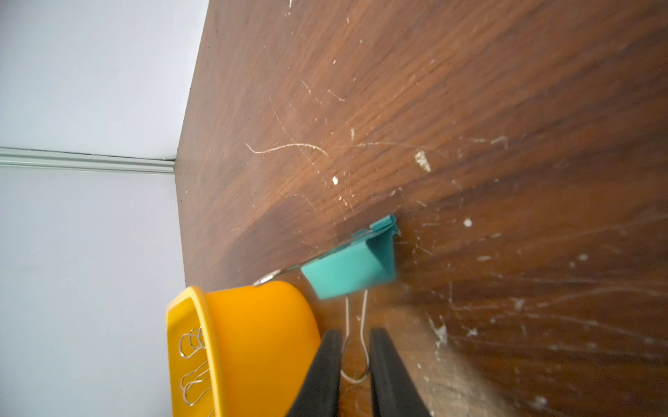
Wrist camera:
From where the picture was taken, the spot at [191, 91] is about 46.5 centimeters away.
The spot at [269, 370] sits 11.9 centimeters from the camera.
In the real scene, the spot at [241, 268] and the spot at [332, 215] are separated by 17.9 centimeters, point to point.
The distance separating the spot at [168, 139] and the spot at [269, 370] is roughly 68.8 centimeters.
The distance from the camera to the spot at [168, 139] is 60.7 centimeters.
